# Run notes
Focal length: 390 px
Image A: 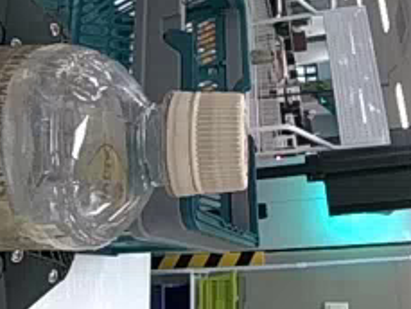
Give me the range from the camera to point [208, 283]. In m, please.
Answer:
around 2.00 m
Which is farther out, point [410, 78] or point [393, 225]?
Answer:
point [410, 78]
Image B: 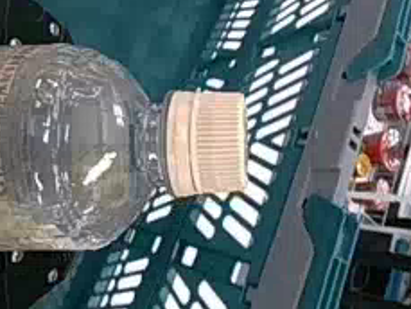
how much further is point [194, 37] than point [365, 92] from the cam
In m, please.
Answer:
around 0.21 m
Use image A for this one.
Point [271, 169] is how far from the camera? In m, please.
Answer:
around 1.59 m
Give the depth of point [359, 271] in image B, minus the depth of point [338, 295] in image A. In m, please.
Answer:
-0.37 m
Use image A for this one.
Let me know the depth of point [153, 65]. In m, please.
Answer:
around 0.35 m
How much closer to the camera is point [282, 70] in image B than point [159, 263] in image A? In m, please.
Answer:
2.15 m
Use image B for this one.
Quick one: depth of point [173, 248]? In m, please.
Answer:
around 0.28 m
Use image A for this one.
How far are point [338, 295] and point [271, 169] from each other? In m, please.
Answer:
around 0.95 m
